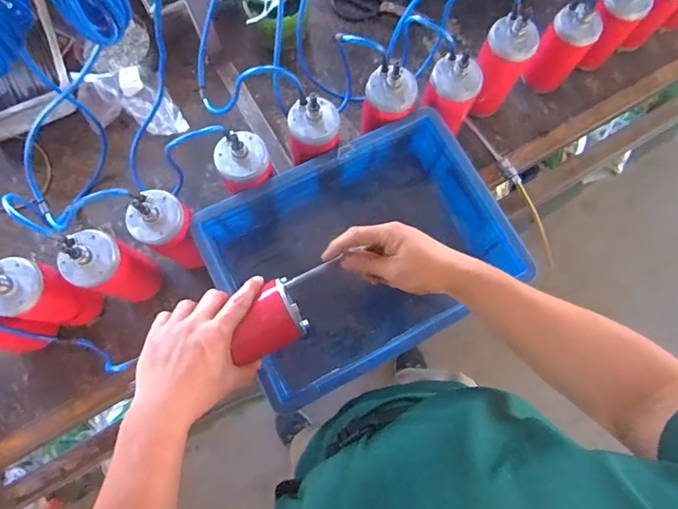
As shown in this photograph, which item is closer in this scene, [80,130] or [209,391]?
[209,391]

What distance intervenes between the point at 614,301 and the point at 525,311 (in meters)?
1.616

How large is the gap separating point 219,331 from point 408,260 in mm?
218

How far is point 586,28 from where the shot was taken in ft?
2.217

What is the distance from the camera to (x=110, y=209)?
2.451ft

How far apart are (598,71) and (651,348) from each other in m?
0.632

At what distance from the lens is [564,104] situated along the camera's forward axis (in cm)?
79.6

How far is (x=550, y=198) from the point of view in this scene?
1523mm

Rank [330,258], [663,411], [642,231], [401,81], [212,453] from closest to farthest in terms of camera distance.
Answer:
[663,411]
[330,258]
[401,81]
[212,453]
[642,231]

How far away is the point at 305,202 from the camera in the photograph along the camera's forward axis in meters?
0.647

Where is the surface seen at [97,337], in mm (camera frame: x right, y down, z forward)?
(-386, 133, 678)

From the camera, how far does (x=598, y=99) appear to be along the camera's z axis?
816 millimetres

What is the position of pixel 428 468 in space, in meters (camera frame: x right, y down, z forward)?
(0.070, 0.168, 0.333)

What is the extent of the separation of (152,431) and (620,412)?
1.423 ft

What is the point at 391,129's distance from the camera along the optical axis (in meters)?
0.641

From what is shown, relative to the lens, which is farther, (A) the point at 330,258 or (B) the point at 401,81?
(B) the point at 401,81

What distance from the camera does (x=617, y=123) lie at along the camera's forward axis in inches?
58.56

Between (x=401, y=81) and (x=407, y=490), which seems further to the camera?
(x=401, y=81)

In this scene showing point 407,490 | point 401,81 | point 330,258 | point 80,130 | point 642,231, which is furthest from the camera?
point 642,231

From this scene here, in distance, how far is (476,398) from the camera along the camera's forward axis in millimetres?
427

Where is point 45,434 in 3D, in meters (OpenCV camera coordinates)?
(-0.461, 0.283, 0.666)

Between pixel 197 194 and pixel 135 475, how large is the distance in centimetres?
48.5

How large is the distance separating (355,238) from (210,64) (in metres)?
0.521
